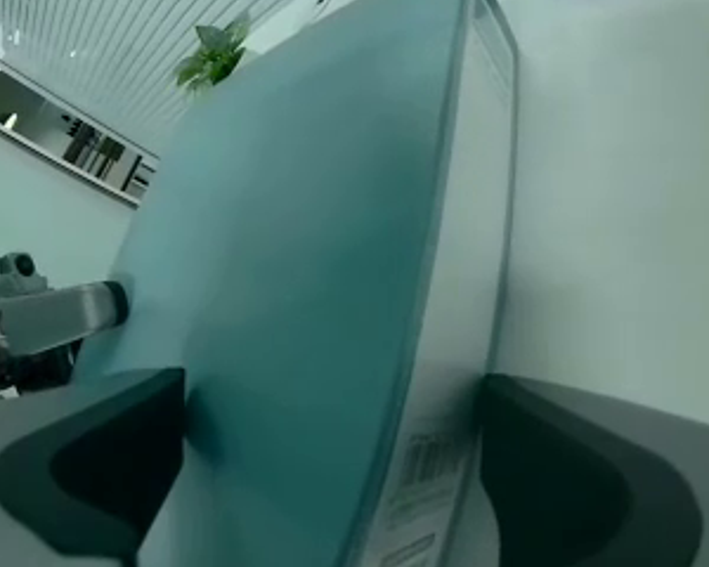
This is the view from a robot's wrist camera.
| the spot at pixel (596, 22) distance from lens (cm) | 11 |
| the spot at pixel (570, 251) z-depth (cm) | 10 |
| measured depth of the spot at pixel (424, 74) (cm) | 8 |
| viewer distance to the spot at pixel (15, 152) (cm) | 121 |
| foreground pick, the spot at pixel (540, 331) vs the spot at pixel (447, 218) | spot at pixel (447, 218) |
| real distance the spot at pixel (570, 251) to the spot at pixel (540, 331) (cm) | 3 |
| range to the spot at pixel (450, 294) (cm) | 8 |
